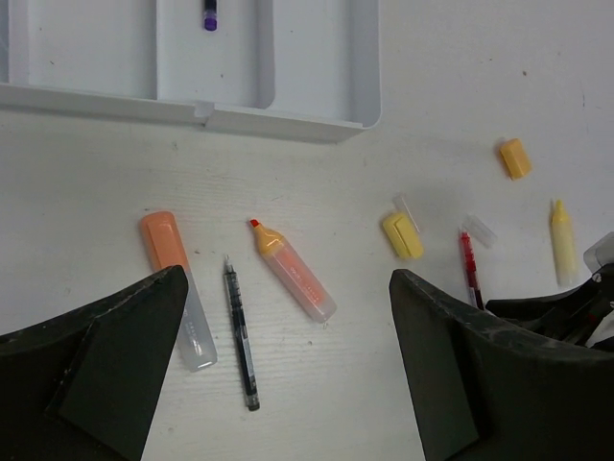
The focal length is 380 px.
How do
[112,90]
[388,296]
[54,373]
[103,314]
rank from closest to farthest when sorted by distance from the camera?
[54,373], [103,314], [112,90], [388,296]

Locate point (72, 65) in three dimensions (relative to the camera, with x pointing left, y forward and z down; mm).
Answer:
(154, 252, -114)

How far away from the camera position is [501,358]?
68 millimetres

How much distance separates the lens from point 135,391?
108 mm

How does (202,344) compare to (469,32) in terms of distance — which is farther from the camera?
(469,32)

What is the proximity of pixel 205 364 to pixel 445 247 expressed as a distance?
0.254m

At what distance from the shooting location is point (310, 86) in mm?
323

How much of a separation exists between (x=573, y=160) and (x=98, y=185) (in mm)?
526

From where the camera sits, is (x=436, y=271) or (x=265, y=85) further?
(x=436, y=271)

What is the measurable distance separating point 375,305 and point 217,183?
17.8 cm

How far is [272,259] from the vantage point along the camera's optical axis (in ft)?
0.972

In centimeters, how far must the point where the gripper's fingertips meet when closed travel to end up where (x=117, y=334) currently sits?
6.8

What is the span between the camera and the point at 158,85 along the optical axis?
266mm

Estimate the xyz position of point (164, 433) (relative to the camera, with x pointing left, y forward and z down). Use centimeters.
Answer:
(9.9, 27.3, 14.6)

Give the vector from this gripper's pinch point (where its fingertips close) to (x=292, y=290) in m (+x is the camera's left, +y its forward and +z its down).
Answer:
(0.001, 0.156, 0.029)

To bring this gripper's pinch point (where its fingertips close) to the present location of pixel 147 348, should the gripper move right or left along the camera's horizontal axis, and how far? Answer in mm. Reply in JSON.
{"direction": "left", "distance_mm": 42}

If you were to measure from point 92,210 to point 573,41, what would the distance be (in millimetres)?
579

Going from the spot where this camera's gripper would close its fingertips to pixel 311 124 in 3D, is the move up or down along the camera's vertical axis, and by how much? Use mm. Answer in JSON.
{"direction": "up", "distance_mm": 100}

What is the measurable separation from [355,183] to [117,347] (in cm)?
27.2

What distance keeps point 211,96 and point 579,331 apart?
1.059 ft

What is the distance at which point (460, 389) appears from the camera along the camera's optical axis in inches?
3.33

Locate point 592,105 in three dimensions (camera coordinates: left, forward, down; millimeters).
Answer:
(-379, 483, -167)

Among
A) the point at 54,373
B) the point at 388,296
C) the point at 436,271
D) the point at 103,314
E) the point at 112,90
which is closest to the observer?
the point at 54,373

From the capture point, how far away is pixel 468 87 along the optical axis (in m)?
0.399

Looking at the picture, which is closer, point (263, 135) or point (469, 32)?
point (263, 135)

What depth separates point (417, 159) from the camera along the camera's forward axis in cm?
36.9

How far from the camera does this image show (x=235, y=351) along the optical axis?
0.294m
